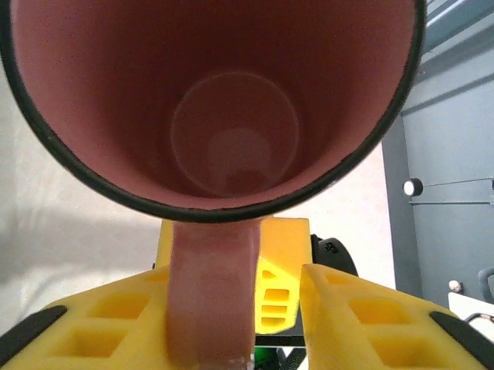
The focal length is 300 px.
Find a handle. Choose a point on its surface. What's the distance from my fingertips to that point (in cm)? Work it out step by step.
Where the fingertips would meet: at (249, 277), depth ≈ 9.5 cm
Handle: at (212, 300), depth ≈ 6.1 cm
Ahead = object depth - fingertip depth = 6.1 - 9.5 = -3.4 cm
Right of the fingertips ≈ -0.8 cm
Down from the fingertips ≈ -0.6 cm
Total distance = sqrt(ahead^2 + right^2 + down^2) = sqrt((-3.4)^2 + (-0.8)^2 + (-0.6)^2) = 3.5 cm
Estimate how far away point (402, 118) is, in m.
3.235
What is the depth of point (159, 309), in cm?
6.4
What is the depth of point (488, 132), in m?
2.423
